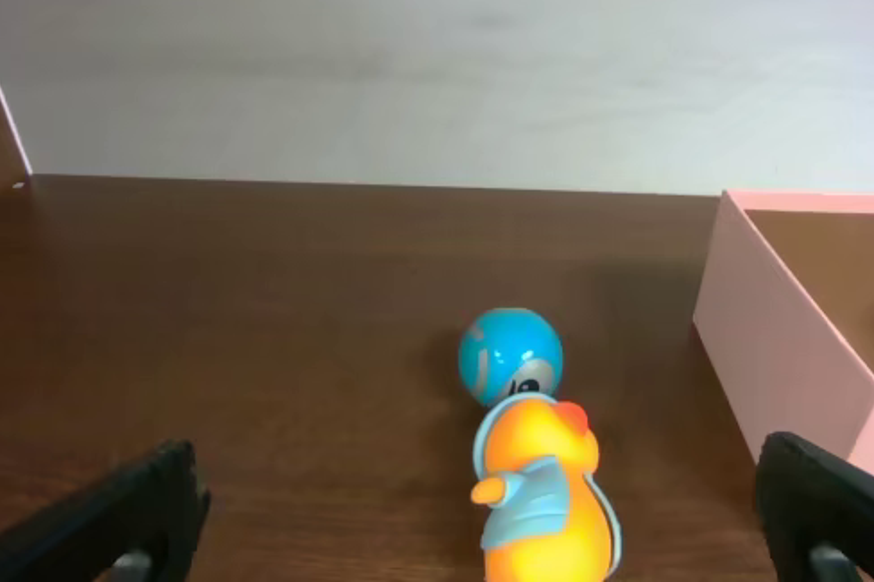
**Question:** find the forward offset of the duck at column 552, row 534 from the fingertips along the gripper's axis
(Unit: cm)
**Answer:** 8.2cm.

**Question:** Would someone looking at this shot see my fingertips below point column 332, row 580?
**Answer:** No.

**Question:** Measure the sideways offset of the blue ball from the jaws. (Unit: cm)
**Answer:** 1.3cm right.

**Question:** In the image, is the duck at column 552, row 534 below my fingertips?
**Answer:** Yes.

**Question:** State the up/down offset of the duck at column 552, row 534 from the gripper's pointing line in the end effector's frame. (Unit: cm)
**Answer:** 12.0cm down.

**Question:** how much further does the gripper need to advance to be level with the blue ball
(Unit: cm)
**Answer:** 19.1cm.

